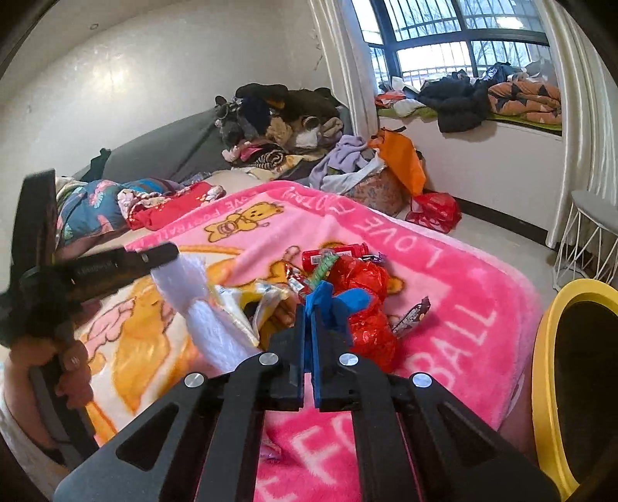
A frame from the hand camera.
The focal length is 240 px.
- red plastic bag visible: Yes.
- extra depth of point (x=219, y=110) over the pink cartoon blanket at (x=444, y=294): 124 cm.
